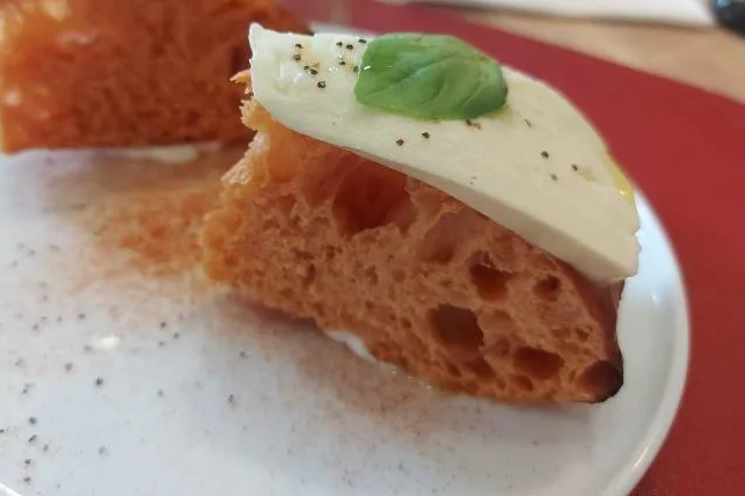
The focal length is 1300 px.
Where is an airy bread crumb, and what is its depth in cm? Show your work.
Location: (410, 275)
Edge pixels: (226, 188), (622, 376)
Span in the image = √((622 − 226)² + (376 − 188)²) = 438 px
True span ≈ 9.4 cm
Distance from the camera = focal length × true span ÷ span in the image = 1300 × 9.4 ÷ 438 = 27.9 cm
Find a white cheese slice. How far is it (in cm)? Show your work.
Location: (465, 157)
Edge pixels: (253, 56), (635, 226)
Span in the image = √((635 − 253)² + (226 − 56)²) = 418 px
True span ≈ 8.6 cm
Distance from the camera = focal length × true span ÷ span in the image = 1300 × 8.6 ÷ 418 = 26.7 cm
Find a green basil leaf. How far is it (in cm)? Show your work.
Location: (429, 78)
Edge pixels: (360, 70), (506, 88)
Span in the image = √((506 − 360)² + (88 − 70)²) = 147 px
True span ≈ 3.1 cm
Distance from the camera = focal length × true span ÷ span in the image = 1300 × 3.1 ÷ 147 = 27.4 cm
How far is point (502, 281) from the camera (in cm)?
27.1
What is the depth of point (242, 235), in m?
0.29
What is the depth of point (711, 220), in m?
0.34
